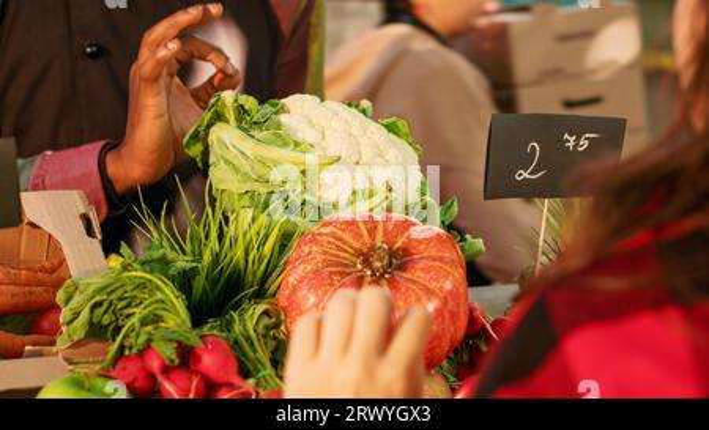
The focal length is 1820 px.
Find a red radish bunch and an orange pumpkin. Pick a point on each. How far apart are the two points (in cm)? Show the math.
Red radish bunch: pixel (188, 377), depth ≈ 176.7 cm
Orange pumpkin: pixel (385, 268), depth ≈ 179.3 cm
Difference in the image plane ≈ 21.9 cm
Depth difference = 179.3 - 176.7 = 2.6 cm
Straight-line distance = √(difference in the image plane² + depth difference²) = √(21.9² + 2.6²) = 22.1 cm
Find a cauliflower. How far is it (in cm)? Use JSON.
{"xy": [304, 151], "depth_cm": 205.7}
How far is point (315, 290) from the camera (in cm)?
178.4
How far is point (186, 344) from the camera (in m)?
1.786
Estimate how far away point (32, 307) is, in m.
2.058
